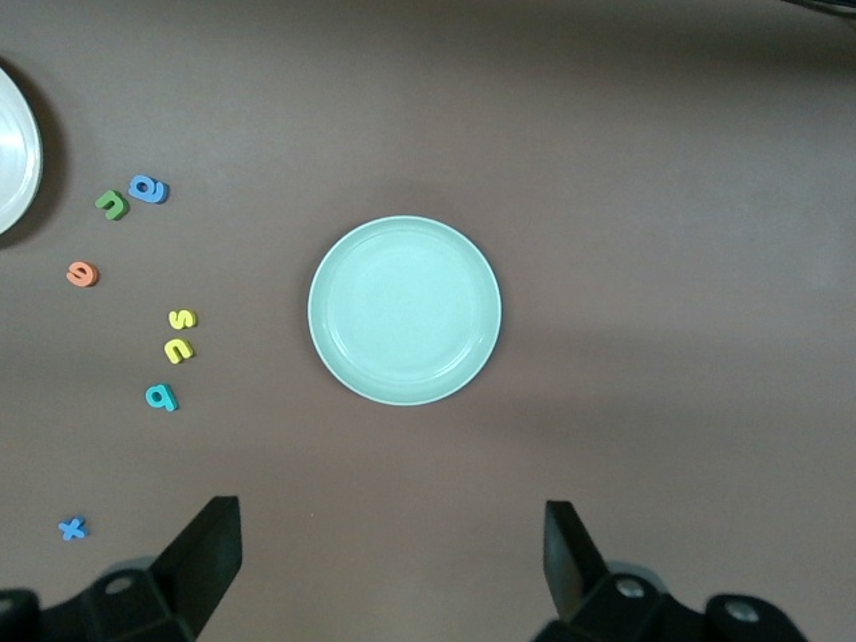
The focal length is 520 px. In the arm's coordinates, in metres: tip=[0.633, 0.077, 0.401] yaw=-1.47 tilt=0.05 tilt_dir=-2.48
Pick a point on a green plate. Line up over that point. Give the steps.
Green plate: at (405, 306)
Going straight down, the gripper lands at: (408, 321)
Offset right in the image: about -0.002 m
Offset up in the image: about 0.016 m
Image right, in the arm's axes = (cos(yaw), sin(yaw)) = (cos(-1.47), sin(-1.47)) = (0.101, -0.995)
Image up, in the arm's axes = (-sin(yaw), cos(yaw)) = (0.995, 0.101)
Move = offset right * image right + offset up * image up = -0.002 * (0.101, -0.995) + 0.016 * (0.995, 0.101) = (0.016, 0.004) m
Target = tip + move = (0.633, 0.077) + (0.016, 0.004) = (0.649, 0.081) m
Distance to move = sqrt(0.016^2 + 0.004^2) = 0.016 m
Lined up to begin with (within 0.02 m)? 0.016 < 0.02, so yes
